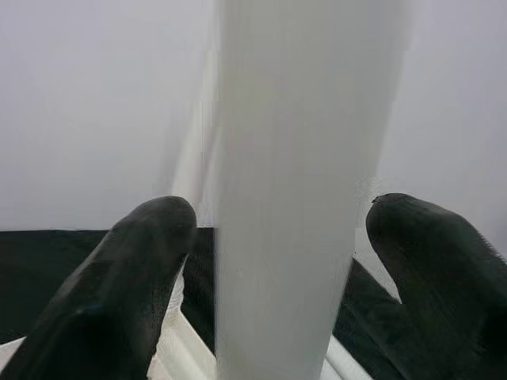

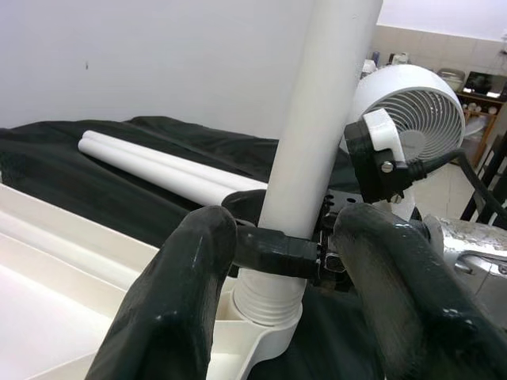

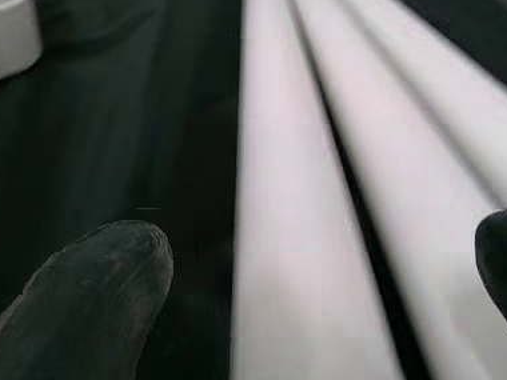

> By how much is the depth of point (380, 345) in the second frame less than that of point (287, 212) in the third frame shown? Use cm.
9.3
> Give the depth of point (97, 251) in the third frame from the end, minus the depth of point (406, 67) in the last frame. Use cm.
-16.9
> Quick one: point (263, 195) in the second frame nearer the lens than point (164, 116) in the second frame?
Yes
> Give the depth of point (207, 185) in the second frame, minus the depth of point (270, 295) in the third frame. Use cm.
29.4
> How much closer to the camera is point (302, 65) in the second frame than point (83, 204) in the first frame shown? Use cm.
27.7
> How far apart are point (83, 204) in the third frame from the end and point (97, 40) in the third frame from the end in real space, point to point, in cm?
22.0
